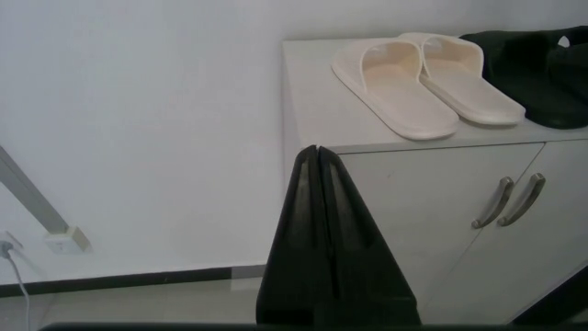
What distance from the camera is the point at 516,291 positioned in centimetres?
61.2

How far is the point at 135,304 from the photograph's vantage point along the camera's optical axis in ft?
3.029

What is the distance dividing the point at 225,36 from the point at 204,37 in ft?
0.116

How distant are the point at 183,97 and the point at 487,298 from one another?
0.743 metres

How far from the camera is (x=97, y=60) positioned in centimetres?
51.2

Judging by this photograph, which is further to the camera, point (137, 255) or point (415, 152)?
point (137, 255)

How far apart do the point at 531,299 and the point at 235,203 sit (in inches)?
27.89

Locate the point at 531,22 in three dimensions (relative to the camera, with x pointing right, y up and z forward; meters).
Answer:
(0.465, 0.282, 0.568)

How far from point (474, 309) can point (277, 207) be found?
1.662 feet

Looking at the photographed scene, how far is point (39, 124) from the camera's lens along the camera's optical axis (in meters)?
0.574

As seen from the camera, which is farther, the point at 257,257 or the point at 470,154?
the point at 257,257

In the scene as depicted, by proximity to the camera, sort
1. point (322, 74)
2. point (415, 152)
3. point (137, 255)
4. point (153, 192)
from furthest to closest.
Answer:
point (137, 255) > point (153, 192) > point (322, 74) > point (415, 152)

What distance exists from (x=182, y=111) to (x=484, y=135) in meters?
0.504

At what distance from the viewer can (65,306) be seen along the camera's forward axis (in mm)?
912

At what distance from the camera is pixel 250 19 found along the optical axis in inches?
19.63

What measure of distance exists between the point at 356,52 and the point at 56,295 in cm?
112.4

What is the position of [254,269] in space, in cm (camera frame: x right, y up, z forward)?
(-11.5, -32.5, 96.7)

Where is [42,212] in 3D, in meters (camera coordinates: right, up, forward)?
(-0.581, -0.103, 0.700)

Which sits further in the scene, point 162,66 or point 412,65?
point 162,66

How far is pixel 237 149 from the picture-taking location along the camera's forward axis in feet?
2.148

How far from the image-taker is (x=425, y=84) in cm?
36.3

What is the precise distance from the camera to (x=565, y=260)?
0.537 meters

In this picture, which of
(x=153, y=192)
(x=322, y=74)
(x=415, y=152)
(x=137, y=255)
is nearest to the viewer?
(x=415, y=152)
